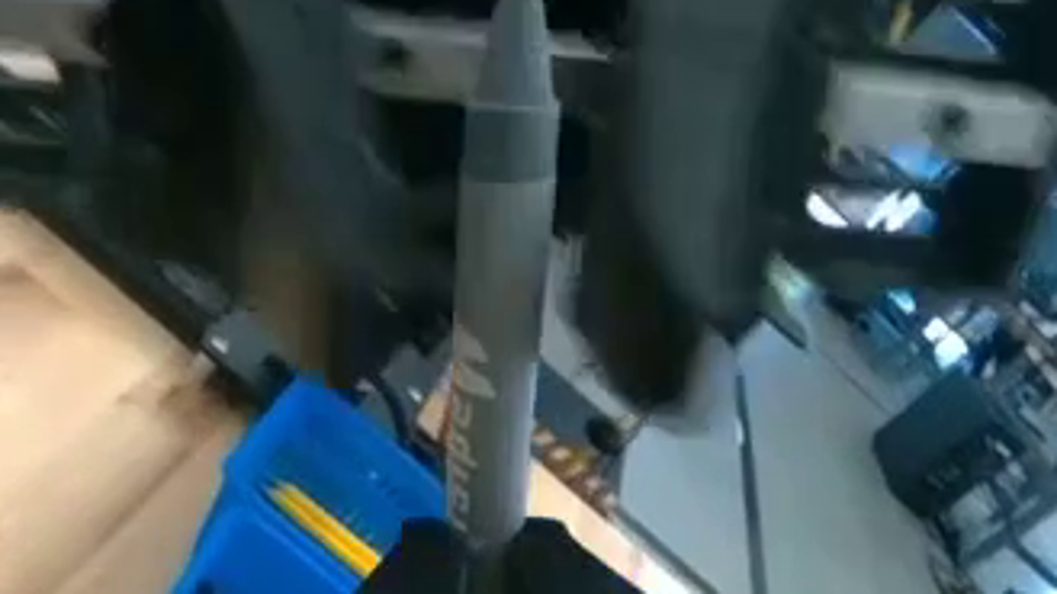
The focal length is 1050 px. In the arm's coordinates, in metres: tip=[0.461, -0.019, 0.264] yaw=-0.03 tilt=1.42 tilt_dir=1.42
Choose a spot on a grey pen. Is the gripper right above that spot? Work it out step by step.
Grey pen: pixel (493, 280)
Spot straight below the gripper: below the picture
Offset right in the picture ≈ -0.021 m
Offset up in the picture ≈ -0.002 m
Picture right, in the arm's axes = (cos(yaw), sin(yaw)) = (cos(-0.03), sin(-0.03)) = (1.000, -0.030)
Picture up, in the arm's axes = (-sin(yaw), cos(yaw)) = (0.030, 1.000)
Move = offset right · picture right + offset up · picture up = -0.021 · (1.000, -0.030) + (-0.002) · (0.030, 1.000) = (-0.021, -0.001) m
Goal = tip + move = (0.461, -0.019) + (-0.021, -0.001) = (0.440, -0.020) m
Length of the move = √((-0.021)² + (-0.001)²) = 0.021 m
Lined up (within 0.02 m)? 0.021 ≥ 0.02, so no
